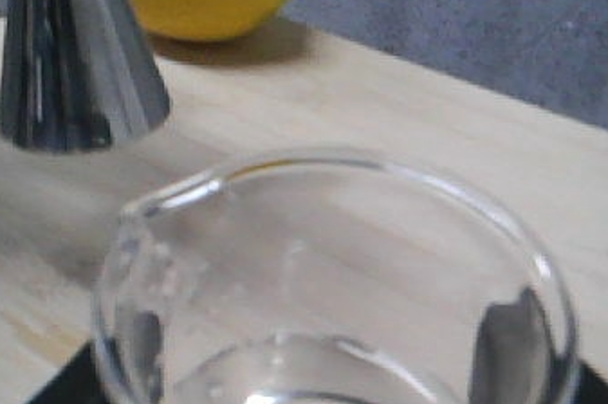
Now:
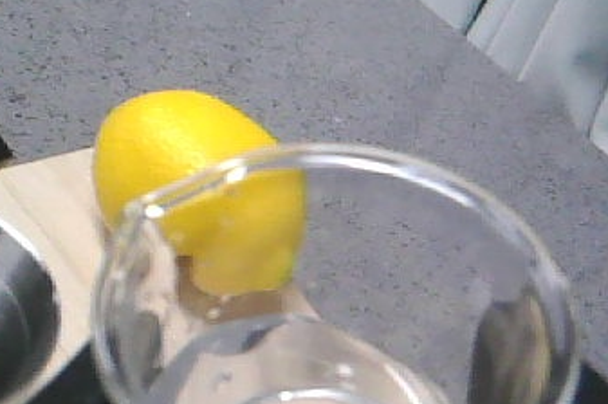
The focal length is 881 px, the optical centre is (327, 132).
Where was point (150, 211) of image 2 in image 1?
moved
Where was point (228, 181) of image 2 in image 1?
moved
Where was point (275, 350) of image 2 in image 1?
moved
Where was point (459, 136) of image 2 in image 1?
out of view
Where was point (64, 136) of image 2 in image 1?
hidden
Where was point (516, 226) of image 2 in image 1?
moved
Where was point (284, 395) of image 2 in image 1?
moved
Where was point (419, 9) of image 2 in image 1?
out of view
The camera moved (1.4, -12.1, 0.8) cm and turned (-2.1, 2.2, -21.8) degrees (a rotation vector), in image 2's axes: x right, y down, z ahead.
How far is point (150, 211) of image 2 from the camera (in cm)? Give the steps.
In image 1: it moved, so can't triangulate
Depth by eye ≈ 10.0 cm
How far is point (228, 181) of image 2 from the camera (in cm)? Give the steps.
In image 1: it moved, so can't triangulate
Depth by eye ≈ 10.4 cm
